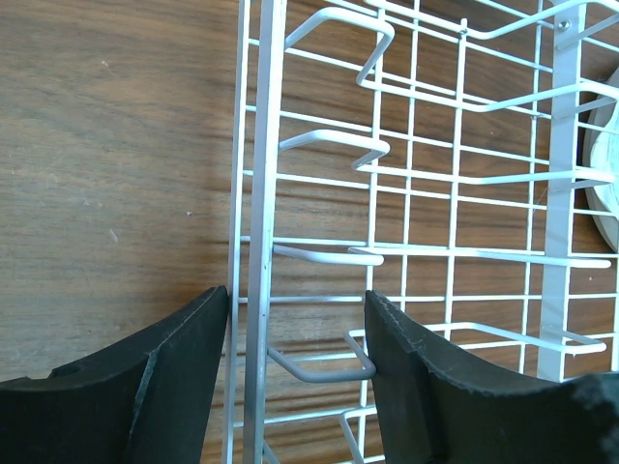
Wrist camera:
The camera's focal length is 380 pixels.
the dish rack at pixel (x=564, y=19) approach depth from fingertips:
14 cm.
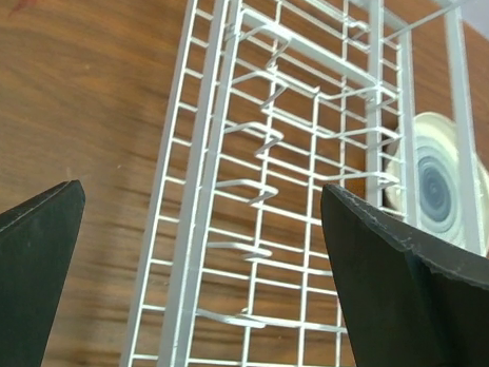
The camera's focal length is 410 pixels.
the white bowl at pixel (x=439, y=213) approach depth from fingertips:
16 cm.
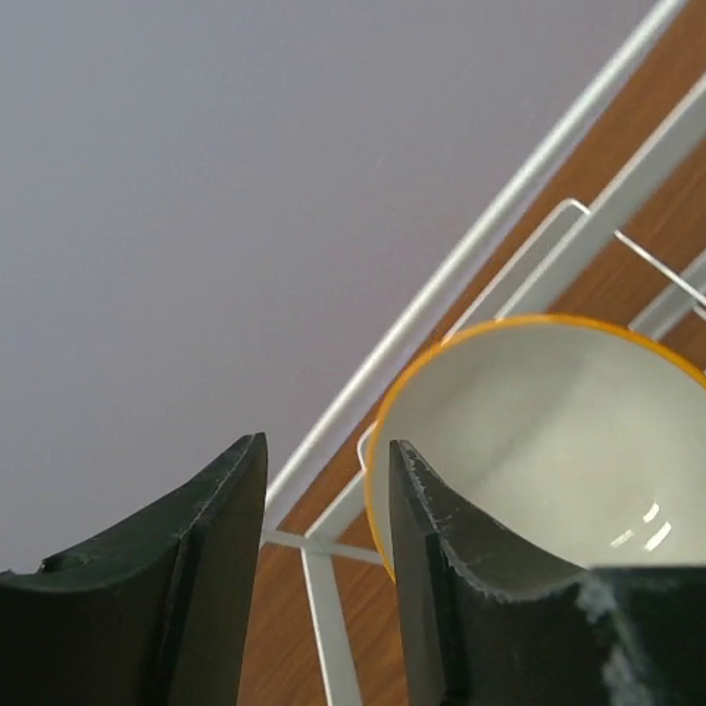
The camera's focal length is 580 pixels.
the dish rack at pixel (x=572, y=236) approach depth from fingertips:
7 cm.
